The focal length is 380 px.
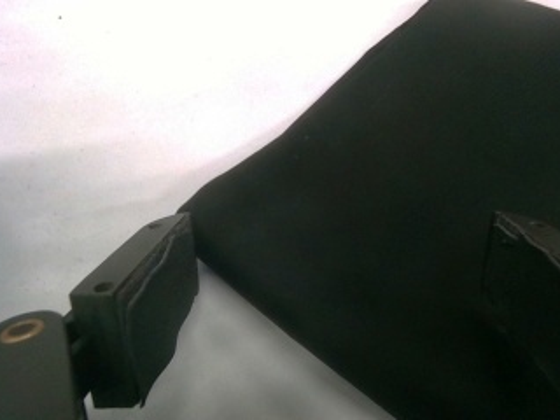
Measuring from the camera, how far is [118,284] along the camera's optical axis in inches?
2.49

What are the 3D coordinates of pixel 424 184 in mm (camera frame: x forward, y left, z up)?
(111, -43, 8)

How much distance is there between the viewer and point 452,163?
0.383 feet

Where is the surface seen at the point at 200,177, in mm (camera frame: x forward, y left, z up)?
(120, 25, 10)

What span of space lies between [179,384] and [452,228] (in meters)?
0.09

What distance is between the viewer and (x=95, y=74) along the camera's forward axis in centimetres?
13.0

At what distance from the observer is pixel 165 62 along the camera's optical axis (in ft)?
0.44

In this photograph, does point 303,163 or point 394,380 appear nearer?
point 394,380

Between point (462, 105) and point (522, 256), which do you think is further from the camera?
point (462, 105)

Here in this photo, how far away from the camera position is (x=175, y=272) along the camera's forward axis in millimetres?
83

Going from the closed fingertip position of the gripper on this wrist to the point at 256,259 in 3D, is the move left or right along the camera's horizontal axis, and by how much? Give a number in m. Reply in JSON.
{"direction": "left", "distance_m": 0.022}

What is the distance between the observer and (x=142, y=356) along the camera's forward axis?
0.216 feet

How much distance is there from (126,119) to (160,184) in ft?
0.08

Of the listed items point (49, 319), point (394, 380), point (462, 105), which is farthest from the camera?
point (462, 105)

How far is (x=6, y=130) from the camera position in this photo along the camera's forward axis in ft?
0.40

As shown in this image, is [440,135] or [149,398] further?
[440,135]

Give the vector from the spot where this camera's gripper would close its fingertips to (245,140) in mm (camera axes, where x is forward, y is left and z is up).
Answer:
(13, 28, 30)

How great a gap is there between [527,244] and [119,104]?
12.2 cm

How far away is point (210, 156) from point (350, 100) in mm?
49

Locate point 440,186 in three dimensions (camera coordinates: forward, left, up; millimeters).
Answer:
(112, -48, 7)

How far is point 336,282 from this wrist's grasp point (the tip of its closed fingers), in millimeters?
20

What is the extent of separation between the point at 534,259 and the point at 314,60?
0.10 metres

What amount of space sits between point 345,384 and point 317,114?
77 millimetres

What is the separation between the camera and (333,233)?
0.10 m

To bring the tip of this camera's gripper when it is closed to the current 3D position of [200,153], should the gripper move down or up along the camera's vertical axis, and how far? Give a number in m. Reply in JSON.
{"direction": "up", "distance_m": 0.026}

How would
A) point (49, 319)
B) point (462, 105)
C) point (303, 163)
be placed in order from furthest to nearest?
point (462, 105)
point (303, 163)
point (49, 319)

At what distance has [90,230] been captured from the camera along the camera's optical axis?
0.369 ft
